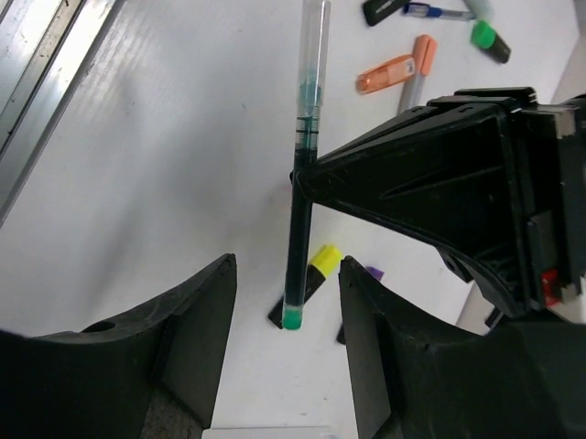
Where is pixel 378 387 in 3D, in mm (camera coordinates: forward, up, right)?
(73, -35, 16)

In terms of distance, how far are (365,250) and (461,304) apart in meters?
0.34

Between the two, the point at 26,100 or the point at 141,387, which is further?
the point at 26,100

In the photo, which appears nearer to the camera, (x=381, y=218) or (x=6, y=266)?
(x=381, y=218)

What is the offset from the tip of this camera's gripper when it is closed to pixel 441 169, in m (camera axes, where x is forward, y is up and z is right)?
(0.001, 0.039, 0.065)

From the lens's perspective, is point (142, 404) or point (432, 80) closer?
point (142, 404)

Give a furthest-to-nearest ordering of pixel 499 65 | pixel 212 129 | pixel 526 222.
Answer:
pixel 499 65 → pixel 212 129 → pixel 526 222

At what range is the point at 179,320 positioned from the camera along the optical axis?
0.08 metres

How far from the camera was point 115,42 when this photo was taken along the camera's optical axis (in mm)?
235

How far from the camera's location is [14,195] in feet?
0.72

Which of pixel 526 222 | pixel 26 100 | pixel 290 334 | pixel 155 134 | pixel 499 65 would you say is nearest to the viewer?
pixel 526 222

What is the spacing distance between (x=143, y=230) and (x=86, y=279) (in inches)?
2.02

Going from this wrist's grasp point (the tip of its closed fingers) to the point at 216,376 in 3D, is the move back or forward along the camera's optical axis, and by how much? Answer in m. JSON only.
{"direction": "back", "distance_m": 0.032}

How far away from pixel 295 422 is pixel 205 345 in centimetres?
40.8

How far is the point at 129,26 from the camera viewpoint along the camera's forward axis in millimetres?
237

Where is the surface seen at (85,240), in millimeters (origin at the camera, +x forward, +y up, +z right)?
(251, -17, -152)

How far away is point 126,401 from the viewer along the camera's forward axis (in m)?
0.06

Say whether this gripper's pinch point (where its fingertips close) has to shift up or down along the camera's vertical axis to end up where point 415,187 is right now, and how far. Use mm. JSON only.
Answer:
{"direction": "up", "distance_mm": 31}

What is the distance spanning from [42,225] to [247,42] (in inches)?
7.99

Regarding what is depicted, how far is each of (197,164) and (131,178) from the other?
2.02 inches

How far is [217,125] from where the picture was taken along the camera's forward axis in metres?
0.29

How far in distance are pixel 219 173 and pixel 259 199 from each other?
0.161 ft

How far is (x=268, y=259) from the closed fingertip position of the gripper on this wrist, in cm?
21.2

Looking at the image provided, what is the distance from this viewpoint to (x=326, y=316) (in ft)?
1.43

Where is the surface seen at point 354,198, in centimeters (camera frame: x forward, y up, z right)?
(15.4, 0.8, 2.3)

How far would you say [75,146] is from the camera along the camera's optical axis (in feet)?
0.77

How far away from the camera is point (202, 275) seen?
117mm
